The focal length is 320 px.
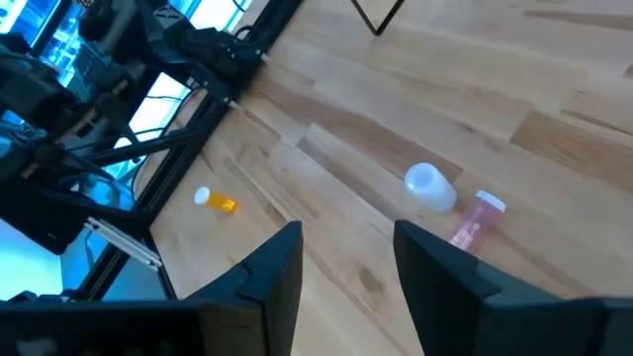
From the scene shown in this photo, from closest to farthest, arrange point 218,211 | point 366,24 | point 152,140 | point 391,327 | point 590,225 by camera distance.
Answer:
point 590,225, point 391,327, point 366,24, point 218,211, point 152,140

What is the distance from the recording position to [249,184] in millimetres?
514

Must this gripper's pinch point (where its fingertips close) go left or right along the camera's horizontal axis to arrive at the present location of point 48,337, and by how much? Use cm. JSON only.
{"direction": "left", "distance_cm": 4.2}

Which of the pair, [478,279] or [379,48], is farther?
[379,48]

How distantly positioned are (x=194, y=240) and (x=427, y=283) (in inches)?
20.95

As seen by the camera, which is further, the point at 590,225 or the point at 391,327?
the point at 391,327

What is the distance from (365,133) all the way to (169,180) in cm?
42.6

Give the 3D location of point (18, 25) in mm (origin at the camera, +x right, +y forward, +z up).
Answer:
(-2452, 2564, 1238)

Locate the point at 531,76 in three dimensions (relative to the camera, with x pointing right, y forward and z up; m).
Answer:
(0.212, 0.323, 0.104)

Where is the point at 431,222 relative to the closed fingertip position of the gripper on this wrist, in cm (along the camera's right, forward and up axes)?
(10.2, 22.1, -2.6)

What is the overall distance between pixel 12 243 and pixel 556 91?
3.050m

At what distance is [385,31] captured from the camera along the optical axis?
0.460 m

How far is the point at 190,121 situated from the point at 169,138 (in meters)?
0.080

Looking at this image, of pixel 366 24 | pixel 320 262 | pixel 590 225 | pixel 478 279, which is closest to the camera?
pixel 478 279

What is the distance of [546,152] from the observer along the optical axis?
292 millimetres

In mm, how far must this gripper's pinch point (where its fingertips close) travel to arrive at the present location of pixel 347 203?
287

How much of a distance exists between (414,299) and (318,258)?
0.312 m

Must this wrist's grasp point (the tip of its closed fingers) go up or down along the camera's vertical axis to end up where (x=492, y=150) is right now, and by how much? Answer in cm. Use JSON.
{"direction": "up", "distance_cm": 4.7}

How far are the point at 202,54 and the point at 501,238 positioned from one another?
21.02 inches

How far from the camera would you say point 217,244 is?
1.668 feet

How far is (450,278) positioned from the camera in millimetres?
69

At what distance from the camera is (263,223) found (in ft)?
1.527

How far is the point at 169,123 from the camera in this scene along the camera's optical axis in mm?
757

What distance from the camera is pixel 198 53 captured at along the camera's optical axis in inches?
21.72

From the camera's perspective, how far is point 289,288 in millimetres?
79

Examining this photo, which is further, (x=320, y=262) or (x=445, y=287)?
(x=320, y=262)

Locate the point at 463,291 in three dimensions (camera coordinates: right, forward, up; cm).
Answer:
(2.8, 6.4, -2.2)
